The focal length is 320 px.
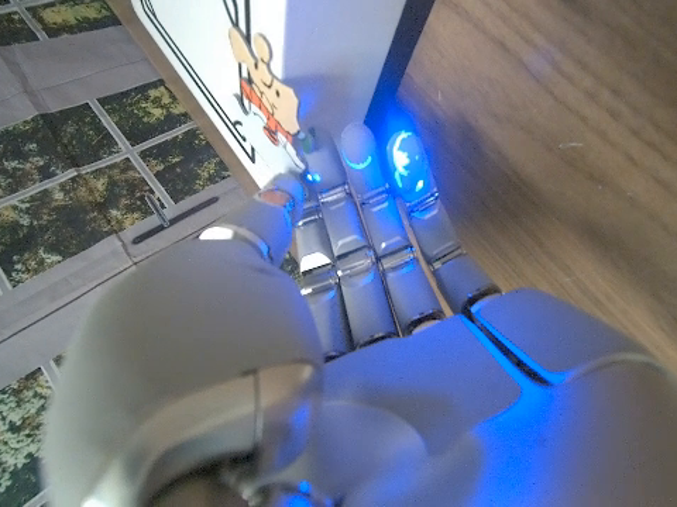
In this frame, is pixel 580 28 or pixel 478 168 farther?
pixel 478 168

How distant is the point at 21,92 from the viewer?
530 millimetres

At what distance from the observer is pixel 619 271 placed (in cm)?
12.4

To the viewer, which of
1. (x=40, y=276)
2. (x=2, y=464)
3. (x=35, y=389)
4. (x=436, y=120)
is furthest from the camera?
(x=40, y=276)

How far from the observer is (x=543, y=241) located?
0.481 ft

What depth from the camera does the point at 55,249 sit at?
43.3 cm

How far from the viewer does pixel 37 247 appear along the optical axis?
43.2cm

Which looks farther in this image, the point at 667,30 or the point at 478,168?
the point at 478,168

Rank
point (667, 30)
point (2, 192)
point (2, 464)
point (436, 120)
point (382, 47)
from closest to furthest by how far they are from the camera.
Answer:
point (667, 30)
point (382, 47)
point (436, 120)
point (2, 464)
point (2, 192)

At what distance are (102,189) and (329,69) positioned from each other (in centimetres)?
47.8

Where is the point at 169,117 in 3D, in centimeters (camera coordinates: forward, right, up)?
(55.5, -27.5, 20.7)

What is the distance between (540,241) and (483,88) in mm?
73

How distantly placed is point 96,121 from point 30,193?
0.137 metres

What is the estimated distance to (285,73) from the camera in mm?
117

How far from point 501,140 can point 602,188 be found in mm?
45

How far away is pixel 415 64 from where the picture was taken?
0.160m

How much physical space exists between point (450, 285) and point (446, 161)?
0.086 m

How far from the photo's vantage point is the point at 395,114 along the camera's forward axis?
0.605 feet

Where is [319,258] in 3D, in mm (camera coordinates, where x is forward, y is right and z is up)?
(125, -7, -2)

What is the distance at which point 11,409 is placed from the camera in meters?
0.355

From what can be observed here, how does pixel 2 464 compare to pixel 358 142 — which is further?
pixel 2 464

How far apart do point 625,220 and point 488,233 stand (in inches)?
2.48

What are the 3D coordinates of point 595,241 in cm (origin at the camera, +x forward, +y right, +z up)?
(12.7, 11.2, 0.5)
